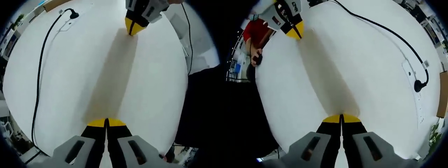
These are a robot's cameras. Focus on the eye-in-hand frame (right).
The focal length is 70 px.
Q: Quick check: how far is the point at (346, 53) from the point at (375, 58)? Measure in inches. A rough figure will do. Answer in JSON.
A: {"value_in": 3}
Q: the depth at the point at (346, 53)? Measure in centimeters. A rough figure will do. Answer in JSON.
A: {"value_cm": 16}
